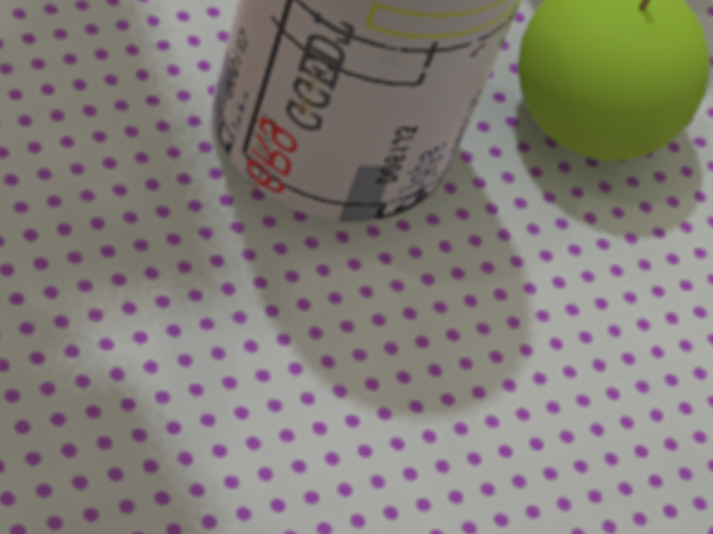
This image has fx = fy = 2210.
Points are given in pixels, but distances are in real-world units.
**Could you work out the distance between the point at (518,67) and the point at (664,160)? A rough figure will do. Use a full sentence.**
Measured in 3D, the distance from the point at (518,67) to the point at (664,160) is 7 cm.

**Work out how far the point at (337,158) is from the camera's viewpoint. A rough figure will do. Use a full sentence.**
The distance between the lens and the point at (337,158) is 70 cm.

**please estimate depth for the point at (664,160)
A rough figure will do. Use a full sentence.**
In camera coordinates, the point at (664,160) has a depth of 78 cm.

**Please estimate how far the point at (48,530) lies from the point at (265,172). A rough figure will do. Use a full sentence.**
distance from the point at (48,530) to the point at (265,172) is roughly 14 cm

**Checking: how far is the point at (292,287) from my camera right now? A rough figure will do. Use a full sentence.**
From the lens, the point at (292,287) is about 72 cm away.

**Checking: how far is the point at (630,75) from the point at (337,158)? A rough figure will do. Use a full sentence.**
The estimated distance from the point at (337,158) to the point at (630,75) is 10 cm.

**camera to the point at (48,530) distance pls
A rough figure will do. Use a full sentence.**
The camera's distance to the point at (48,530) comes out to 65 cm.

